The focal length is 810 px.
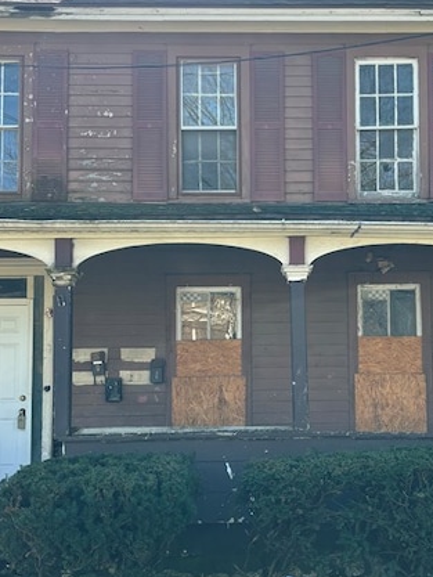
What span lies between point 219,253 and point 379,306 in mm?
2188

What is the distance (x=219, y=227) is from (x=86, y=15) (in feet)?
12.1

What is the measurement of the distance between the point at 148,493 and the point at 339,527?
5.14 ft

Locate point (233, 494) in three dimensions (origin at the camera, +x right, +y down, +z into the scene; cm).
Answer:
(15, 181, 701)

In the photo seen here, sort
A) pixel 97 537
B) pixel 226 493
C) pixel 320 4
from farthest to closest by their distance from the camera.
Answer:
pixel 320 4 > pixel 226 493 > pixel 97 537

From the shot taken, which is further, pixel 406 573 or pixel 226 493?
pixel 226 493

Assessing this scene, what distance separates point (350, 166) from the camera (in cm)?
1046

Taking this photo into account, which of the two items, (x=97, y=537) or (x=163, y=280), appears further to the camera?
(x=163, y=280)

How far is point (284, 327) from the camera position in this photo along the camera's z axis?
1029cm

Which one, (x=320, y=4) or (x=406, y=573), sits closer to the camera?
(x=406, y=573)

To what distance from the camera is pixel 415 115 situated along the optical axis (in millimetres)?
10491

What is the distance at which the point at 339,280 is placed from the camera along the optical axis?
1033 cm

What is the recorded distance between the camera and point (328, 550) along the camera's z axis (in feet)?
22.0

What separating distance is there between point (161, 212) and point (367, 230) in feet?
7.80

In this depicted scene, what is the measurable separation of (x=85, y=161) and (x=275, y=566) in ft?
19.7

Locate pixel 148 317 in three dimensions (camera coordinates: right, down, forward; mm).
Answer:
(-852, 376, 10401)

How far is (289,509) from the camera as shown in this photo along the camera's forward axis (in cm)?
646

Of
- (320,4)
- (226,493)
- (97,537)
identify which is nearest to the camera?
(97,537)

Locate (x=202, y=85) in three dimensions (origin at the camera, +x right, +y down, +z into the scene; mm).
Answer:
(-166, -2661, 10755)

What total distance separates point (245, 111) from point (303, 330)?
3553 mm

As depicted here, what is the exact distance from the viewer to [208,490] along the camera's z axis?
7.66m

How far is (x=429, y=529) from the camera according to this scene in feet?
20.6

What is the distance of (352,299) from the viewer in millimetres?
10299
